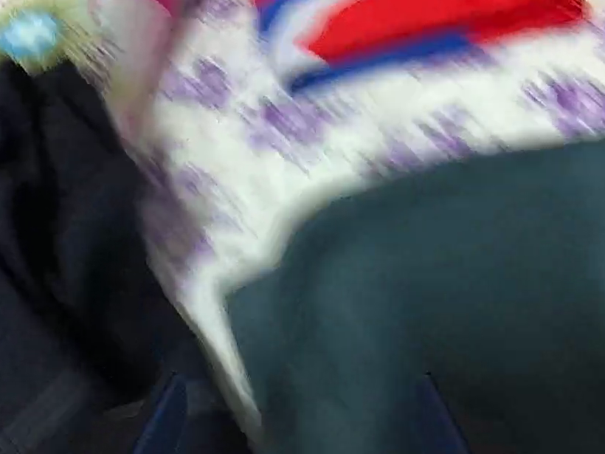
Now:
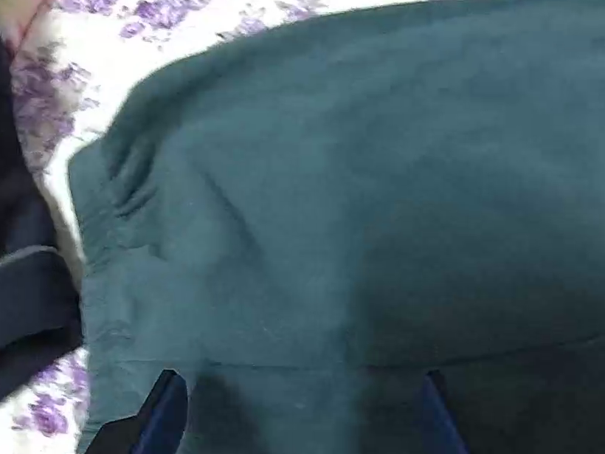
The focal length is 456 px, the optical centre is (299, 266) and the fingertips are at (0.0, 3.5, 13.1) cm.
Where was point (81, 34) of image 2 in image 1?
[198, 132]
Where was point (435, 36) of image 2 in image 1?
[575, 180]
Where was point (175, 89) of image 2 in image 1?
[350, 231]
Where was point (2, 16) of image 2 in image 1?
[114, 109]
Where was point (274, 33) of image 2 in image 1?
[436, 173]
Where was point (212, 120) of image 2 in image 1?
[381, 261]
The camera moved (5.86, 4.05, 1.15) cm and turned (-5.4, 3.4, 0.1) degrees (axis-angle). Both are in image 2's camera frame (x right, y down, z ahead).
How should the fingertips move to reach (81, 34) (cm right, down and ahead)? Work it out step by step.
In image 1: (198, 132)
Lens distortion: too large to triangulate
Estimated depth ≈ 22.1 cm
Right of the camera ≈ -12.9 cm
Down from the camera ≈ -13.7 cm
Offset = (right, down, depth) − fingertips = (-12.9, -13.7, 22.1) − (0.0, 3.5, 13.1) = (-12.9, -17.2, 9.0) cm
Between the fingers? no
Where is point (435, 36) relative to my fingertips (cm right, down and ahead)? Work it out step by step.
In image 1: (575, 180)
Lens distortion: too large to triangulate
Estimated depth ≈ 15.7 cm
Right of the camera ≈ 5.3 cm
Down from the camera ≈ -9.0 cm
Offset = (right, down, depth) − fingertips = (5.3, -9.0, 15.7) − (0.0, 3.5, 13.1) = (5.3, -12.5, 2.6) cm
Between the fingers? no
